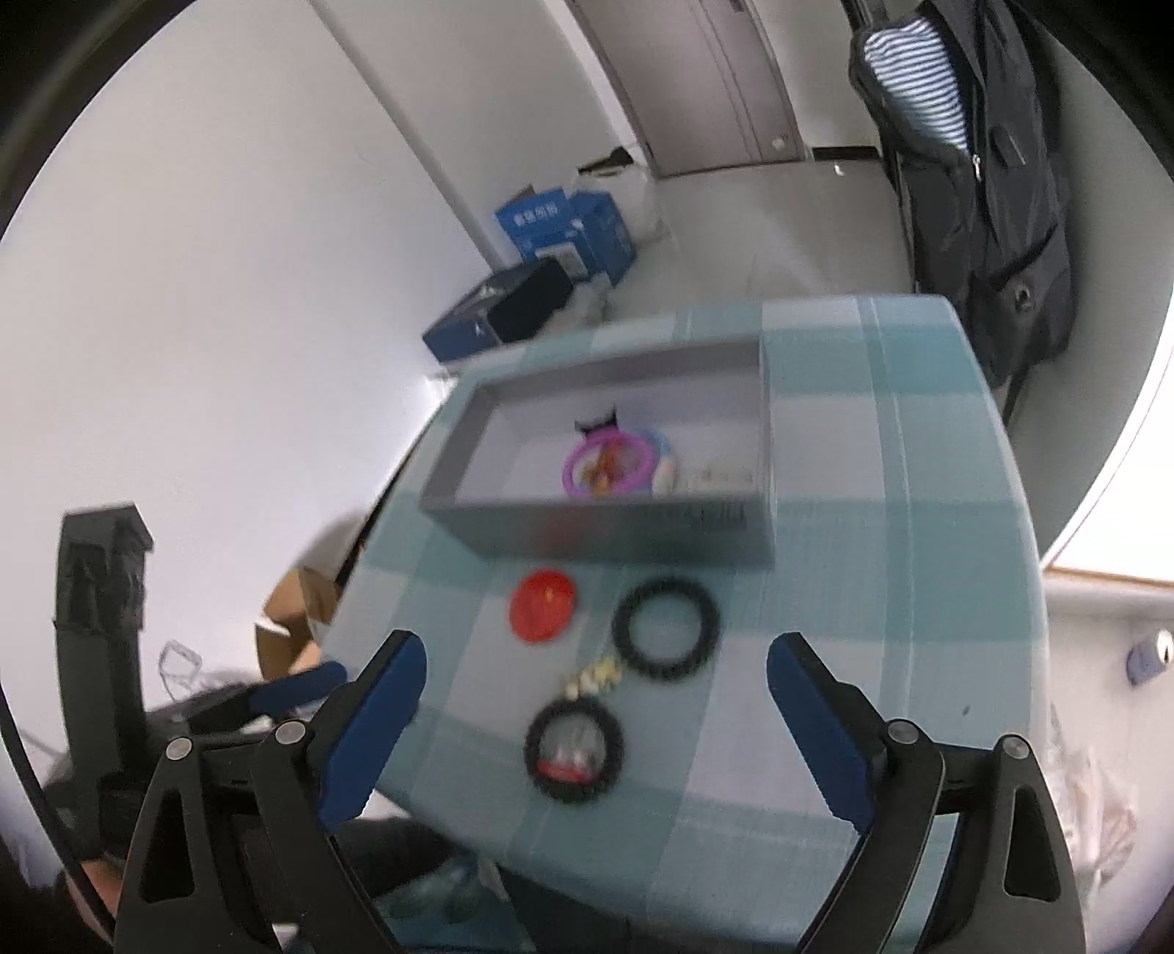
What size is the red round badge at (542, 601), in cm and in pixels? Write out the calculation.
Real span ≈ 4.0 cm
Edges: (534, 641), (549, 569)
Span in the image = sqrt((549 - 534)^2 + (641 - 569)^2) = 74 px
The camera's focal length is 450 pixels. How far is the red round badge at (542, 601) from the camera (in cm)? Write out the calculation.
Depth = focal length * real span / span in the image = 450 * 4.0 / 74 = 24.3 cm
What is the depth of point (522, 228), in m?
1.220
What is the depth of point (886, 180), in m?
1.216
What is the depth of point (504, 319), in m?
0.973
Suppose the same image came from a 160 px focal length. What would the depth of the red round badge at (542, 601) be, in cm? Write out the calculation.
Depth = focal length * real span / span in the image = 160 * 4.0 / 74 = 8.6 cm
